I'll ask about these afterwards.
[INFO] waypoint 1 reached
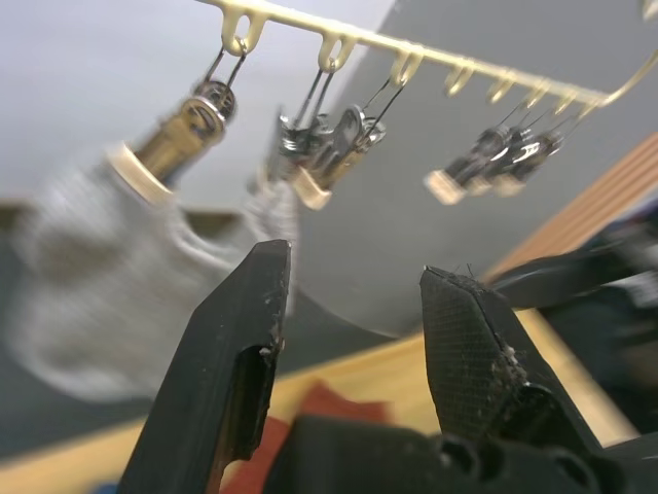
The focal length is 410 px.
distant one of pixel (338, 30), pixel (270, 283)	Pixel (338, 30)
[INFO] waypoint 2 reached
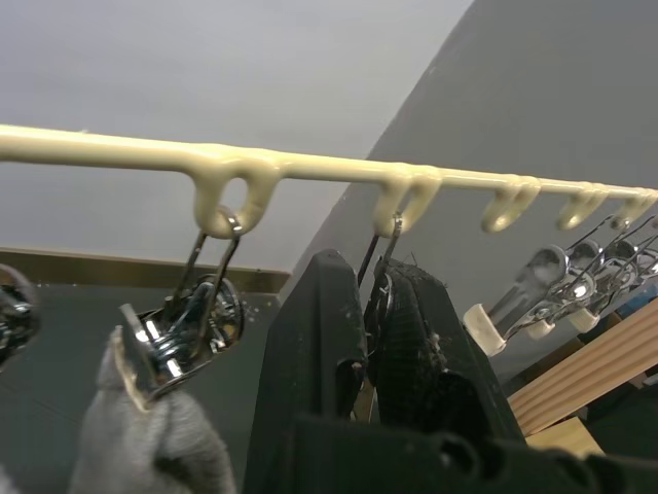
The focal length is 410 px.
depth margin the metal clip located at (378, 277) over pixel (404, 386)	23 millimetres
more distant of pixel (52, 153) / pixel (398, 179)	Pixel (398, 179)
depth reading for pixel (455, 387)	64 millimetres
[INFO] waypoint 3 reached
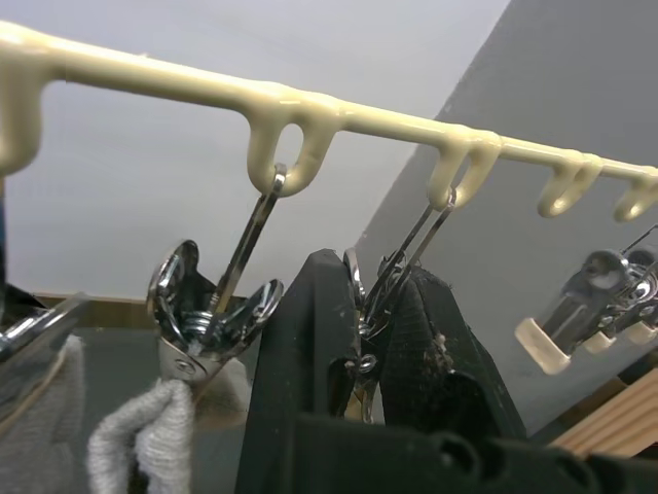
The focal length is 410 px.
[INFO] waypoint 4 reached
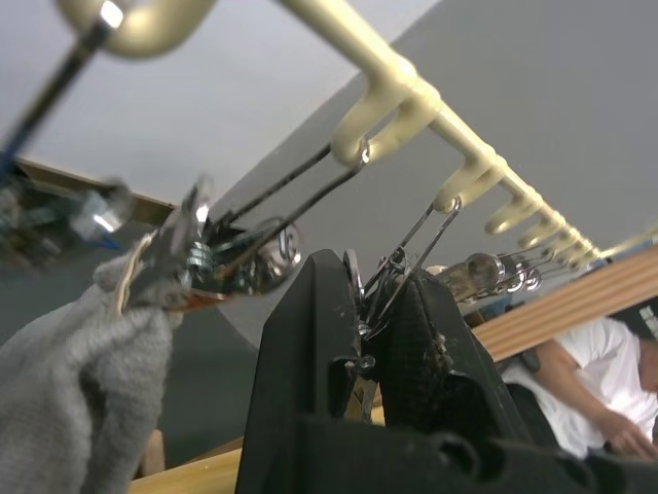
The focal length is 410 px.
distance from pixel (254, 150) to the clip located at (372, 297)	957 millimetres
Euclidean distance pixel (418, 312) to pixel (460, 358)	12 millimetres
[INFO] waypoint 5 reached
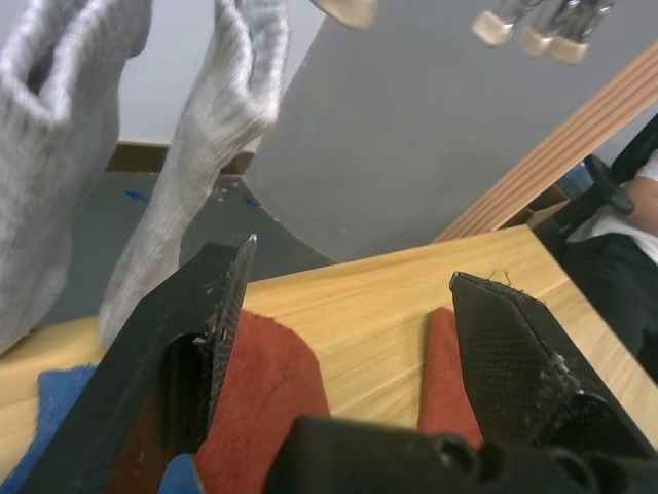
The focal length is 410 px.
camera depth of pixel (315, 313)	280 millimetres
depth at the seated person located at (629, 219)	923 millimetres
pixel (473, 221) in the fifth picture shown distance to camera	602 millimetres
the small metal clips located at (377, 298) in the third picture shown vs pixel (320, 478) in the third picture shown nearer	Pixel (320, 478) in the third picture shown
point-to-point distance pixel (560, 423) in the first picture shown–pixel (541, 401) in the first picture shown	4 millimetres
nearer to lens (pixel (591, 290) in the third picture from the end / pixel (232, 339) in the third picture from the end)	Pixel (232, 339) in the third picture from the end
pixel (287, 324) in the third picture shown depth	73 millimetres
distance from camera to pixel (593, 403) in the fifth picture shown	62 millimetres
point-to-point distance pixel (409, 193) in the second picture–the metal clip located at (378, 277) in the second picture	25 millimetres
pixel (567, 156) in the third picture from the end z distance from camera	106 millimetres
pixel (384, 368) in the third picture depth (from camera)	83 millimetres
